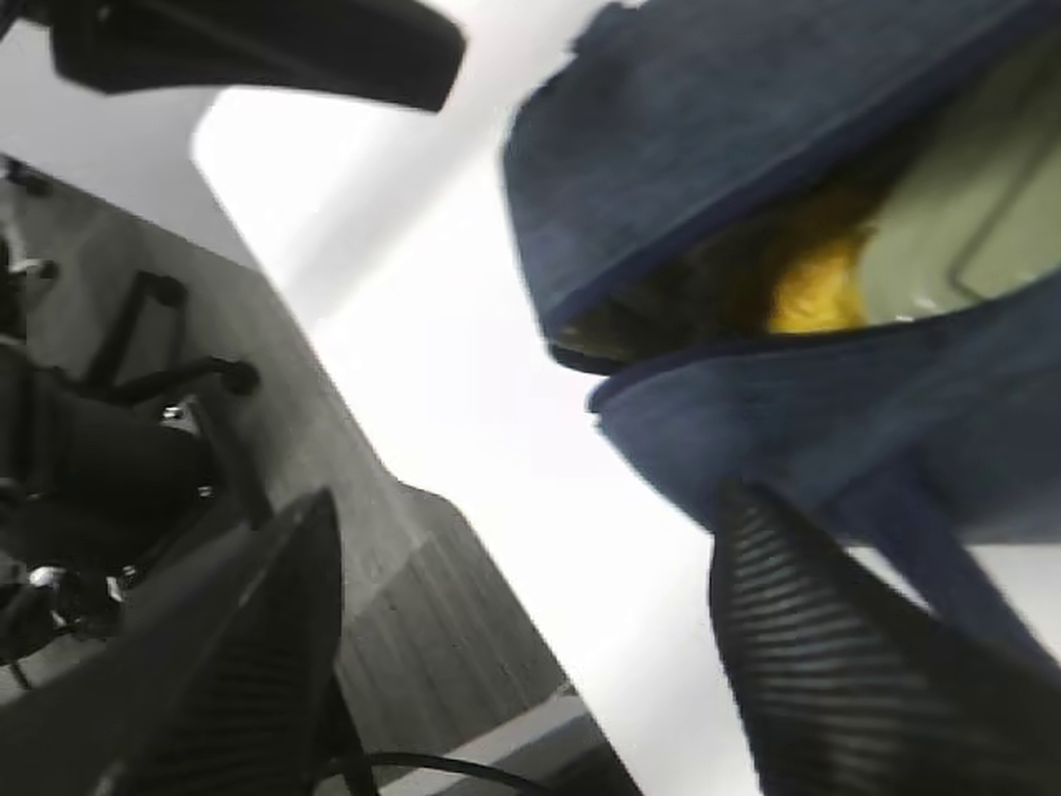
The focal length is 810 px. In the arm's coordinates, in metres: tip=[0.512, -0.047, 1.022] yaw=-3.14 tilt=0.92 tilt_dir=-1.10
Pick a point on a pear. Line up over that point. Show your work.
Pear: pixel (816, 282)
Going straight down, the gripper lands at: (838, 624)
Offset right in the image ≈ 0.024 m, after correcting for the viewing angle (in raw pixels, the point is left of the landing spot)
Offset up in the image ≈ 0.105 m
Image right, in the arm's axes = (cos(yaw), sin(yaw)) = (cos(-3.14), sin(-3.14)) = (-1.000, -0.002)
Image up, in the arm's axes = (-sin(yaw), cos(yaw)) = (0.002, -1.000)
Move = offset right * image right + offset up * image up = 0.024 * (-1.000, -0.002) + 0.105 * (0.002, -1.000) = (-0.024, -0.105) m
Goal = tip + move = (0.512, -0.047) + (-0.024, -0.105) = (0.488, -0.152) m
Distance to move = sqrt((-0.024)^2 + (-0.105)^2) = 0.108 m
Lined up already (within 0.02 m)? 0.108 >= 0.02, so no
